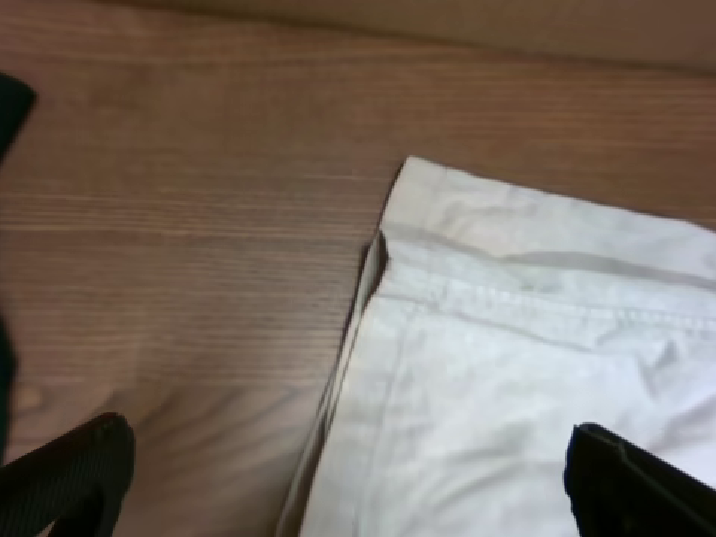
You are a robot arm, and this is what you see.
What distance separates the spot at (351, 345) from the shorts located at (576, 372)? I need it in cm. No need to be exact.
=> roughly 14 cm
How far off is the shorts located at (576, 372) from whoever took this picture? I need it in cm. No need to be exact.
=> Somewhere near 31 cm.
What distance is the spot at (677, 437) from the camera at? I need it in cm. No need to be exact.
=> Estimated at 30 cm.
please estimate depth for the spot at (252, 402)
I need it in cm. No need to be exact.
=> The camera is 27 cm from the spot at (252, 402).
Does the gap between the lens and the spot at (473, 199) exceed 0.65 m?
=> No
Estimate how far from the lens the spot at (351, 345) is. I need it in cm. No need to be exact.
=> The camera is 29 cm from the spot at (351, 345).
